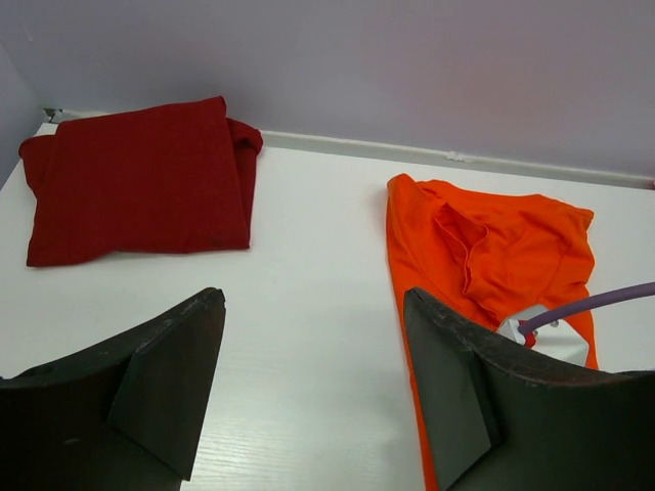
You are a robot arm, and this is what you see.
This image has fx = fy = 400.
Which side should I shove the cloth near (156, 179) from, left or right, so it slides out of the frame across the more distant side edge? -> left
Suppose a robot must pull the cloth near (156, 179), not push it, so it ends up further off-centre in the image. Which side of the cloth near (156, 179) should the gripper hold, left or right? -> left
